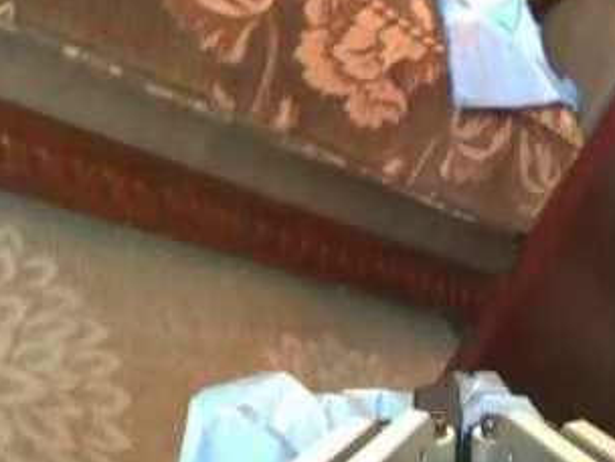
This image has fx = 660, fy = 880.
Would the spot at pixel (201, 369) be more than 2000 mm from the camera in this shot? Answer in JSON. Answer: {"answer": false}
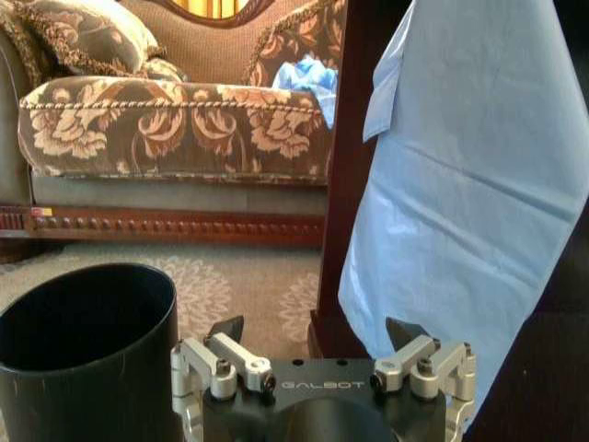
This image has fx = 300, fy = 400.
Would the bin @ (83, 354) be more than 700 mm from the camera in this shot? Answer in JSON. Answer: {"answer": false}
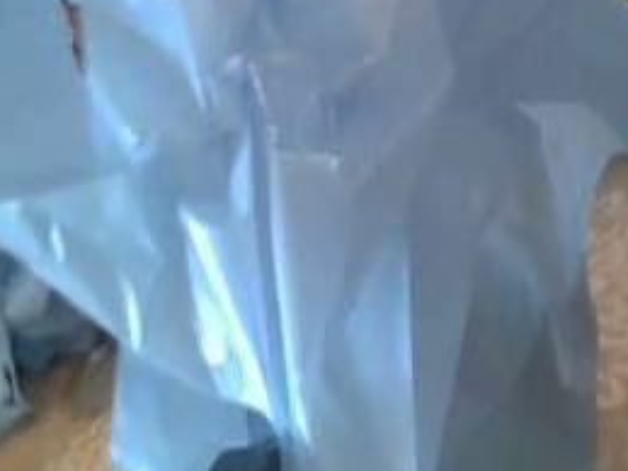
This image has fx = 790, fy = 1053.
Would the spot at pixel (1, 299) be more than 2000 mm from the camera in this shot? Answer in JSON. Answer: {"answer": false}
